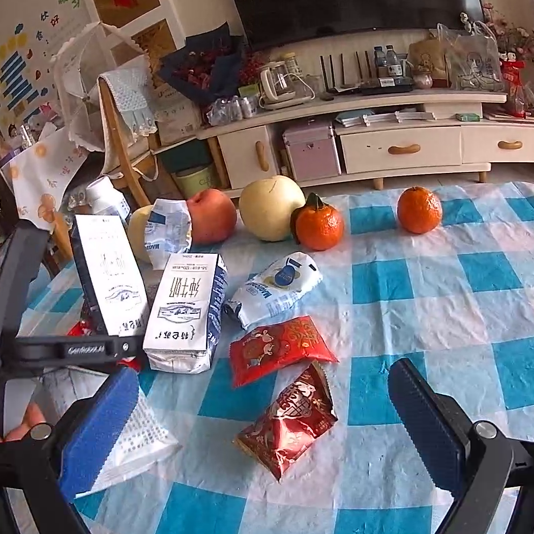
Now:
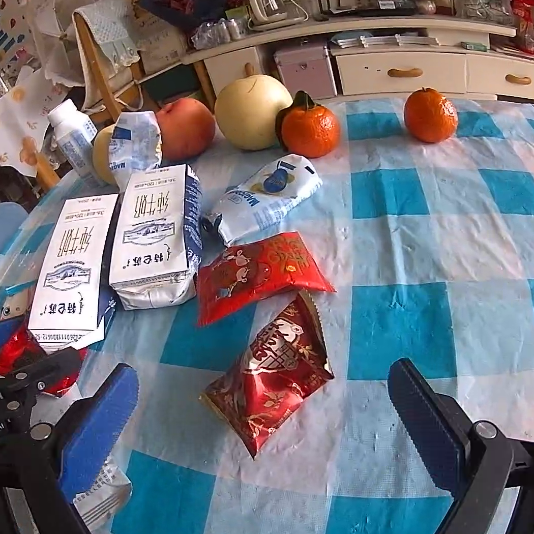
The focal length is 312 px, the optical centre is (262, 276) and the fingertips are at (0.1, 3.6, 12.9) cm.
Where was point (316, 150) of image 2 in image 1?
[323, 244]
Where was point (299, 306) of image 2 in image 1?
[312, 372]
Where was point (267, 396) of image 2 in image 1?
[289, 435]
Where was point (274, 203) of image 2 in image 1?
[283, 296]
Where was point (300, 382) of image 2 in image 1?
[313, 426]
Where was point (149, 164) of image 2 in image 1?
[180, 248]
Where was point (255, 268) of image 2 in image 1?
[278, 344]
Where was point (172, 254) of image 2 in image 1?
[196, 335]
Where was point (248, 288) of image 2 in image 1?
[273, 359]
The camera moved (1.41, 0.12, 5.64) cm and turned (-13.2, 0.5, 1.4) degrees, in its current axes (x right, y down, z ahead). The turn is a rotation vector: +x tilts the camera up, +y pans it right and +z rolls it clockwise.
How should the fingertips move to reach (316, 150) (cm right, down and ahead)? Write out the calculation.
In image 1: (323, 244)
Lens distortion: too large to triangulate
Depth ≈ 25.4 cm
Right of the camera ≈ 4.7 cm
Down from the camera ≈ -11.1 cm
Offset = (right, down, depth) - fingertips = (4.7, -11.1, 25.4) - (0.1, 3.6, 12.9) = (4.6, -14.7, 12.5) cm
Between the fingers? no
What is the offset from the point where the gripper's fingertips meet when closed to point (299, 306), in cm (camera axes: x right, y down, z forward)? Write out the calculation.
In image 1: (312, 372)
Lens distortion: too large to triangulate
Depth ≈ 14.9 cm
Right of the camera = (x - centre x) · depth / focal length = (299 - 262) · 14.9 / 312 = 1.8 cm
Down from the camera = (y - centre y) · depth / focal length = (306 - 276) · 14.9 / 312 = 1.4 cm
Offset = (right, down, depth) - fingertips = (1.8, 1.4, 14.9) - (0.1, 3.6, 12.9) = (1.7, -2.2, 2.0) cm
Between the fingers? no
